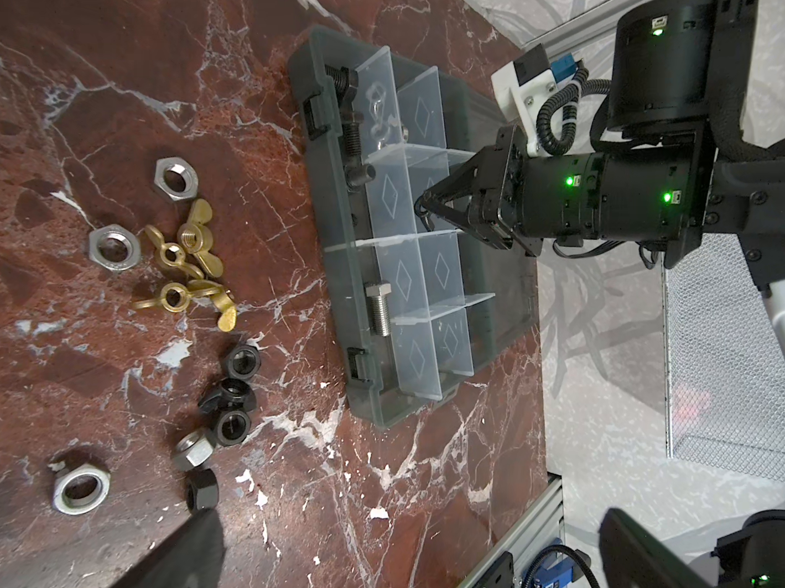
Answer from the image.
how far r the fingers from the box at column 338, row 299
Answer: Around 0.243 m, I'd say.
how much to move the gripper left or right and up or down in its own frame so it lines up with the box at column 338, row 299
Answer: You'd move 0.061 m left and 0.041 m down.
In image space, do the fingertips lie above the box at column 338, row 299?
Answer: No.
